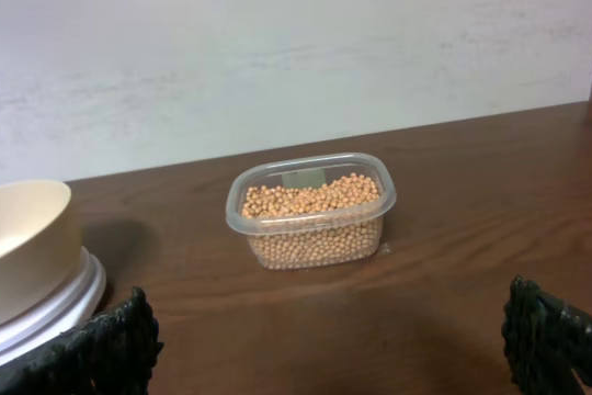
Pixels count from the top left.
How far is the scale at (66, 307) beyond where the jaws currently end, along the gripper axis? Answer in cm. ~16.3 cm
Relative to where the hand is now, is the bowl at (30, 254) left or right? left
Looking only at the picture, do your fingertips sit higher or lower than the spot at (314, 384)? higher
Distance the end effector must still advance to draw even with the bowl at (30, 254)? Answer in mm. ~152 mm
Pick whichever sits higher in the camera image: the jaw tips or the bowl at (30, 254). the bowl at (30, 254)
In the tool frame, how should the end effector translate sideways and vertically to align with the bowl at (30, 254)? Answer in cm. 22.4 cm to the left; 8.1 cm down
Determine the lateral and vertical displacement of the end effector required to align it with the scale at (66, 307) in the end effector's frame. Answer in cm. 22.2 cm to the left; 14.3 cm down
